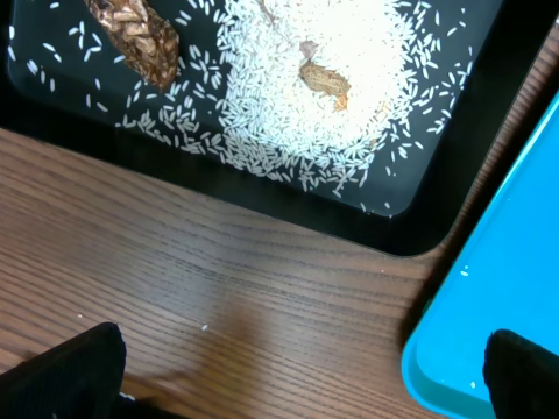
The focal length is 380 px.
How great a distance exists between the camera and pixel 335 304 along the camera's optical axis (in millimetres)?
261

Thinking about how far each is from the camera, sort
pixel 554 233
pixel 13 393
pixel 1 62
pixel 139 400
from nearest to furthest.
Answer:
pixel 13 393 < pixel 1 62 < pixel 554 233 < pixel 139 400

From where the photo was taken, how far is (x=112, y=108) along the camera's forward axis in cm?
22.2

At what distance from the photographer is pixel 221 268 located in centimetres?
25.5

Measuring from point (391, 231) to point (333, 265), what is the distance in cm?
4.7

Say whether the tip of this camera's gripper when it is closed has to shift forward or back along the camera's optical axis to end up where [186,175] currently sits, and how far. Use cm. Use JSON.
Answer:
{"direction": "forward", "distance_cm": 11.7}

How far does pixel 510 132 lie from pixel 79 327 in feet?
1.028

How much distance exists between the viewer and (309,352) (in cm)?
27.4

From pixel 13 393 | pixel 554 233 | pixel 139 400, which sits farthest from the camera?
pixel 139 400

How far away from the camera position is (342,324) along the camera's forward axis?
0.266 m

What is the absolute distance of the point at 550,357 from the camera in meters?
0.071

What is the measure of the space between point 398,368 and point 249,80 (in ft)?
0.747

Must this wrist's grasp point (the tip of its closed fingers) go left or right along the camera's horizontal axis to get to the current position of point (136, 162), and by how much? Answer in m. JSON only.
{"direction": "left", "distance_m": 0.080}

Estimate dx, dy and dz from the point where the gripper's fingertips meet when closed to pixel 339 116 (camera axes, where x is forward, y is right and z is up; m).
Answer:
(0.121, 0.029, 0.087)

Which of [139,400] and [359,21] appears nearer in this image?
[359,21]

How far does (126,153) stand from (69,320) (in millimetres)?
140

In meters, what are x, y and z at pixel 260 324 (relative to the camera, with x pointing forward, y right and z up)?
(0.268, -0.013, -0.081)

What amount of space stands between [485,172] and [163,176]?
19.1 centimetres

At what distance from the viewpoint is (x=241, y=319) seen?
26.7cm

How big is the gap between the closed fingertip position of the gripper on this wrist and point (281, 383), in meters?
0.213

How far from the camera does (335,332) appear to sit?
10.57 inches

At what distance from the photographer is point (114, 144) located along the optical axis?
21.4cm

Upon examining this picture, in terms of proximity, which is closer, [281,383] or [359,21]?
[359,21]

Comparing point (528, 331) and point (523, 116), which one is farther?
point (528, 331)

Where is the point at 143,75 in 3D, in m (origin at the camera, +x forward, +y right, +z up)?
(0.197, -0.068, 0.068)

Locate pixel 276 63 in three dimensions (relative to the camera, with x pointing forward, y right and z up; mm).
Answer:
(208, -1, 80)

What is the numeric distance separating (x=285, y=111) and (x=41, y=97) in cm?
13.8
